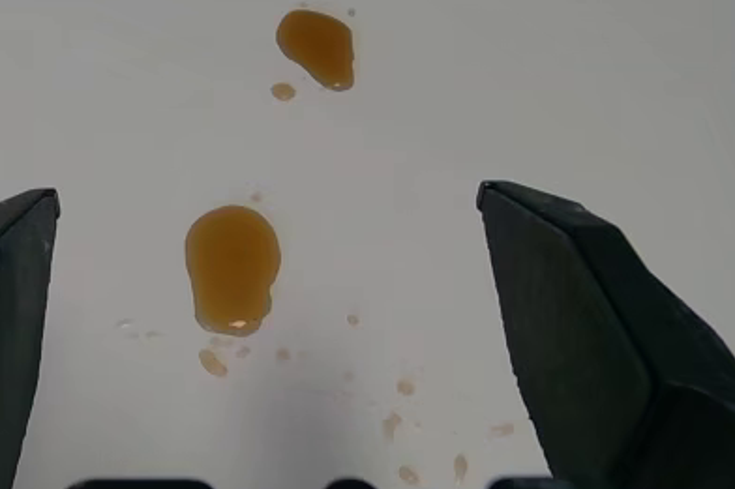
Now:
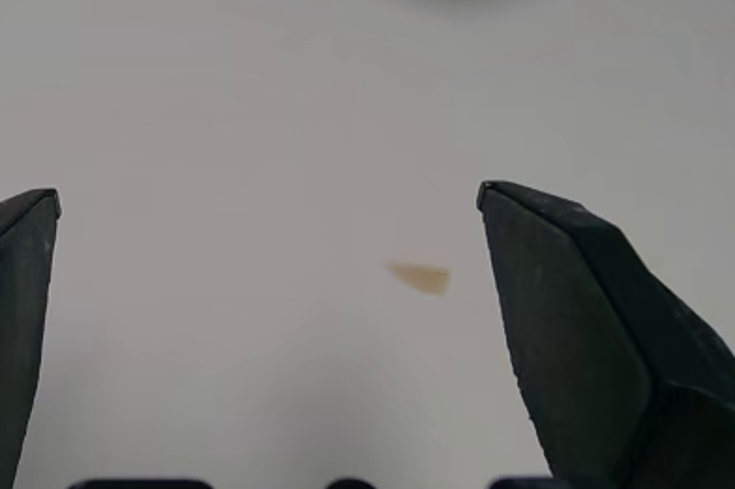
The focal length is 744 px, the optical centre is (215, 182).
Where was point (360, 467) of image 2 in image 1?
out of view
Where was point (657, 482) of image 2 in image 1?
on the gripper
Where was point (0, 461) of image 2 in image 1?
on the gripper
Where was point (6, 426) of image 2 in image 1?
on the gripper
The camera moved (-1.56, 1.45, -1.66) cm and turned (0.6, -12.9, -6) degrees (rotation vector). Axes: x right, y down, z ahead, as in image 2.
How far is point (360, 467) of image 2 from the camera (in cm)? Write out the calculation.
In image 1: out of view, so can't triangulate
Depth: about 17.9 cm
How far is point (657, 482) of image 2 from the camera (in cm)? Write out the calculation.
In image 1: it moves with the camera, so can't triangulate
Depth: about 8.1 cm
